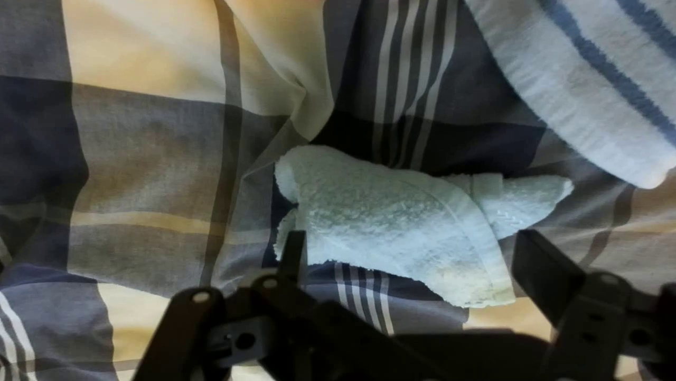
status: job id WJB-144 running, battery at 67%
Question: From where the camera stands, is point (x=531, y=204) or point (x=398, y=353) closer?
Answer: Point (x=398, y=353)

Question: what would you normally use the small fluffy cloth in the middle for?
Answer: wiping or drying things

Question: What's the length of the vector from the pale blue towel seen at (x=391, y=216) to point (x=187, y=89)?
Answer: 12.1 cm

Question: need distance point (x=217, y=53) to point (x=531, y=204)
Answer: 17.6 cm

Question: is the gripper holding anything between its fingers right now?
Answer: no, it doesn't seem to be gripping anything

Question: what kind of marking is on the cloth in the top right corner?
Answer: blue stripes

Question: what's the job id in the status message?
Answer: the job id is WJB-144.

